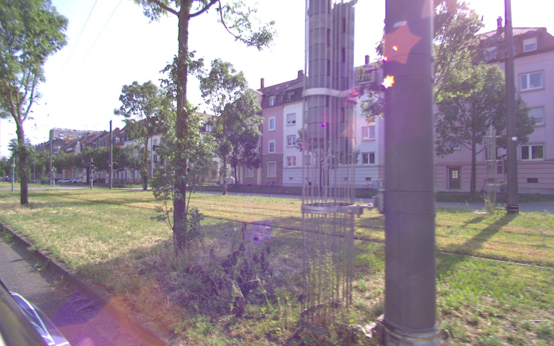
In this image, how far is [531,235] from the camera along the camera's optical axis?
6590 mm

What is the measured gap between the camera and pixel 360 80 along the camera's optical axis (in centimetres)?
223

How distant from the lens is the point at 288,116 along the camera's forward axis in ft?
146

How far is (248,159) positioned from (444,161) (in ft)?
75.5

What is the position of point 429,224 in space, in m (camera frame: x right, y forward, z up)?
(4.10, 8.05, -1.34)

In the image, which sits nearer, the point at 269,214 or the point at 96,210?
the point at 269,214

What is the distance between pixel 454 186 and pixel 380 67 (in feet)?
108

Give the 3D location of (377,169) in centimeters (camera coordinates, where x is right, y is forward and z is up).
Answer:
(1179, 3525, 37)

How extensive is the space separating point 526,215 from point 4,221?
661 inches

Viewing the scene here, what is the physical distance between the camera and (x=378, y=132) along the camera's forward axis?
3518 cm

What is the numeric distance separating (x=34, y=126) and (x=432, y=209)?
37535 mm

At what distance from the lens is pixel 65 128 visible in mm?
33314

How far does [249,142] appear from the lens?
3744cm

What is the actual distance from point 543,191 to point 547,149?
7.56 m

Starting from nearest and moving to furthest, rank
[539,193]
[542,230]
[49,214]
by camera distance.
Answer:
[542,230]
[49,214]
[539,193]

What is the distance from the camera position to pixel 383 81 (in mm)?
2126

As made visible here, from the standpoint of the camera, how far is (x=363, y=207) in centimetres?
1273

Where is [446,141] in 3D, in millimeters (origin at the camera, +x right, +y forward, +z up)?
(17163, 30327, 3110)

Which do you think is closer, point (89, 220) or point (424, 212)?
point (89, 220)

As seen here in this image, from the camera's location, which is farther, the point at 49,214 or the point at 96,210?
the point at 96,210

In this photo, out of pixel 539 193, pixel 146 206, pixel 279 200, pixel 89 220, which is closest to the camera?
pixel 89 220

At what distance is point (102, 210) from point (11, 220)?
272cm

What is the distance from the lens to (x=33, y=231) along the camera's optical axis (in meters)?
7.22
